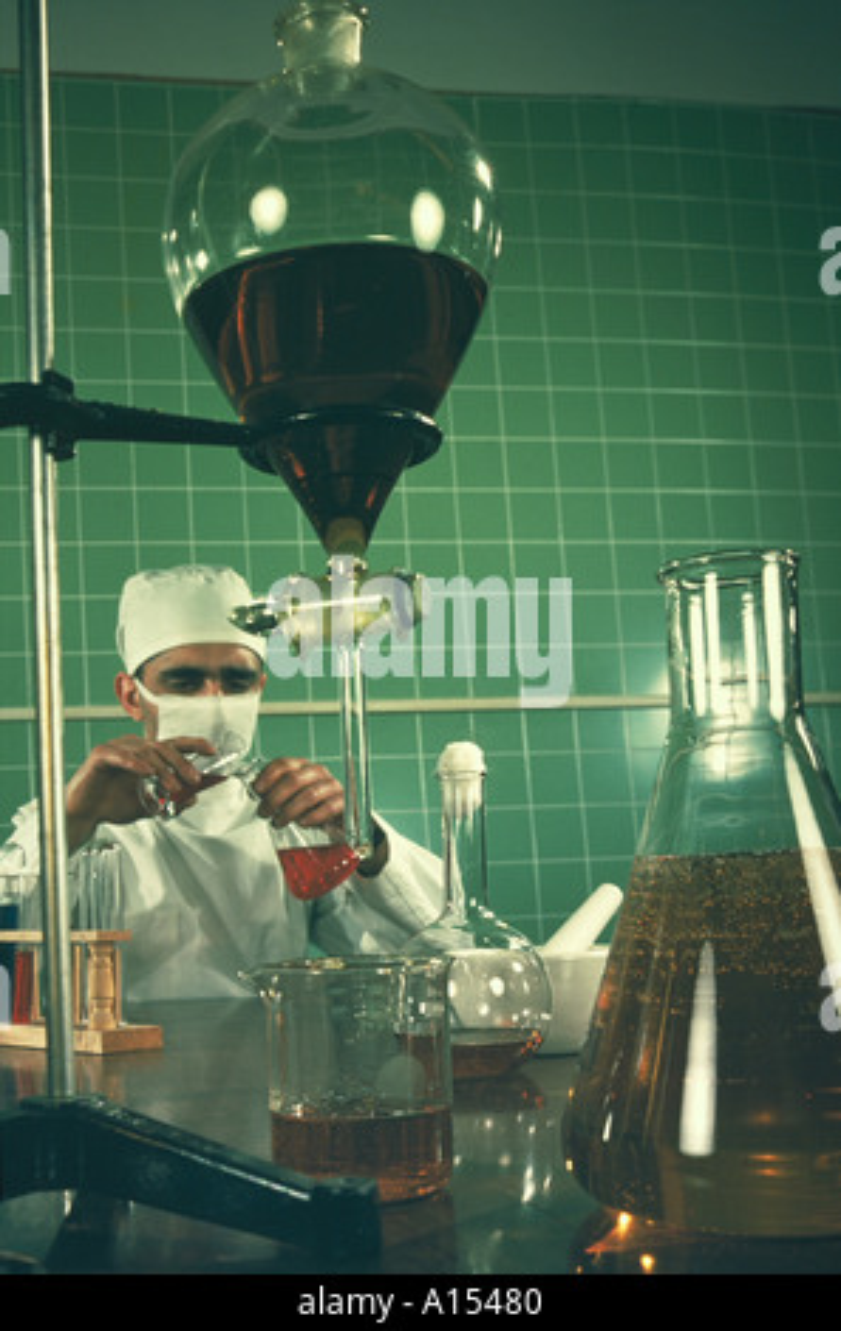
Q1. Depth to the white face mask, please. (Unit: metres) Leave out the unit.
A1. 2.68

